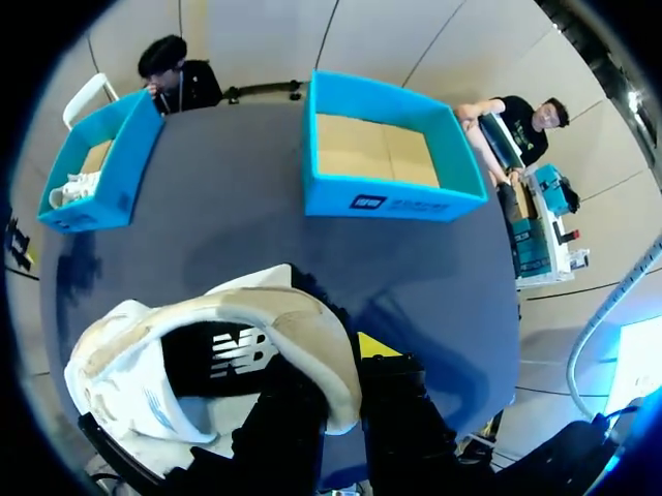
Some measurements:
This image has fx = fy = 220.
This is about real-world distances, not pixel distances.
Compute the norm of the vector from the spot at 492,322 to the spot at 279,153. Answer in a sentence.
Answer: The spot at 279,153 lies at a distance from the spot at 492,322 of about 0.714 m.
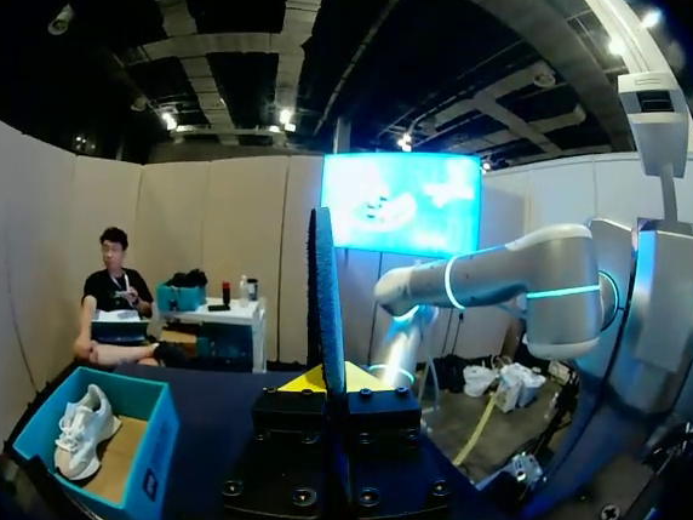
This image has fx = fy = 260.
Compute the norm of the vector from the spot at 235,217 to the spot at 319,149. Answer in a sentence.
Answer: The spot at 319,149 lies at a distance from the spot at 235,217 of about 4.714 m.
